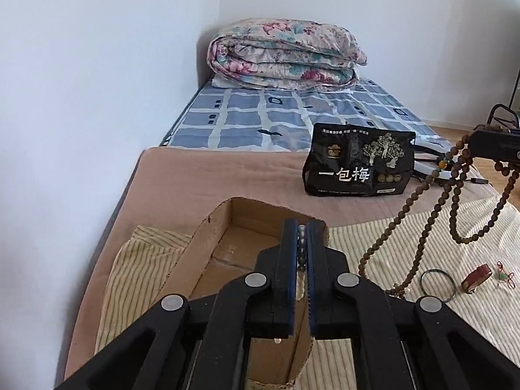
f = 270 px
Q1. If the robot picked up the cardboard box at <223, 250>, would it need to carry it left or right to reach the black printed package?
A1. right

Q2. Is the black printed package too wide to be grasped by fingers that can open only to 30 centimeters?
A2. nope

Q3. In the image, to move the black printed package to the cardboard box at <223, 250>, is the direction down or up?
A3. down

